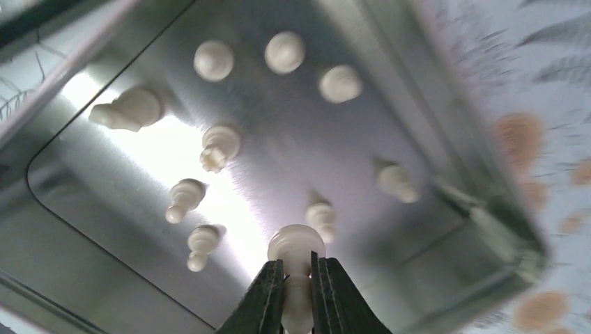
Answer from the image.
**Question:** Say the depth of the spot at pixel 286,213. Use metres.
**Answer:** The camera is 0.165 m from the spot at pixel 286,213.

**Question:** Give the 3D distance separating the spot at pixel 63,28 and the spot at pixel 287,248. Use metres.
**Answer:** approx 0.132 m

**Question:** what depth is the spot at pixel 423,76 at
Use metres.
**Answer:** About 0.145 m.

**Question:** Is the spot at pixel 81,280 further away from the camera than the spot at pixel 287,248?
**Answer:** yes

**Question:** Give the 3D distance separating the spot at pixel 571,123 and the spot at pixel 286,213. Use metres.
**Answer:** 0.167 m

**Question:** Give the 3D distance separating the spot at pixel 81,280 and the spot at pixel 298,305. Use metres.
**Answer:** Around 0.153 m, point to point.

